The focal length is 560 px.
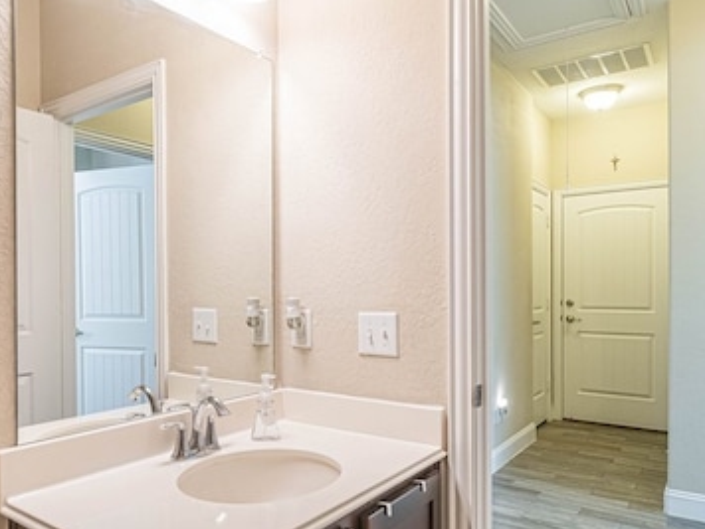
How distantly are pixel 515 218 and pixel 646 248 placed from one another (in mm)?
1422

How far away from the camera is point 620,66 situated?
4.26m

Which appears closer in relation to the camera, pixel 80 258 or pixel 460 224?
pixel 80 258

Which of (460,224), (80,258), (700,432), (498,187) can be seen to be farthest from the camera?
(498,187)

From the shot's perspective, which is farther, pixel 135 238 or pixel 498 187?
pixel 498 187

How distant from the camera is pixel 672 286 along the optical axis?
3256 millimetres

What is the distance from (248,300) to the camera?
5.56 feet

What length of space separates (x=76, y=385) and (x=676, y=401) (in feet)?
10.2

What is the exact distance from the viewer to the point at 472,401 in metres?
1.48

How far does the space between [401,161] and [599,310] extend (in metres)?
4.12

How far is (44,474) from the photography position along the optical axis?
3.40 ft

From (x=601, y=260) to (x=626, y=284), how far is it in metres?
0.28

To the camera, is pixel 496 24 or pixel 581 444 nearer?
pixel 496 24

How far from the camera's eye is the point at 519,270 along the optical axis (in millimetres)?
4302

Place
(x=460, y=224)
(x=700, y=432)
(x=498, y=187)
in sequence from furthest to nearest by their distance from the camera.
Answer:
(x=498, y=187), (x=700, y=432), (x=460, y=224)

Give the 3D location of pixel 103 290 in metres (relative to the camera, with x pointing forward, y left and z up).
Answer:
(1.27, 0.61, -0.06)

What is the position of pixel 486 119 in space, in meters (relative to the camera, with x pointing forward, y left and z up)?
(1.56, -0.33, 0.38)

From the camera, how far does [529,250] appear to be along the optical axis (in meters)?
4.59

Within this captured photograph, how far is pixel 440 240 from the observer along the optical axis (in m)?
1.53

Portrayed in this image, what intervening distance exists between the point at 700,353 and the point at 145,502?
3.03 m

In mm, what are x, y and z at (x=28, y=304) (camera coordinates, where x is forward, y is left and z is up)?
(1065, 679, -82)

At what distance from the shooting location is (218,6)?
1.62 m

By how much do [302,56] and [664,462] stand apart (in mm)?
3783
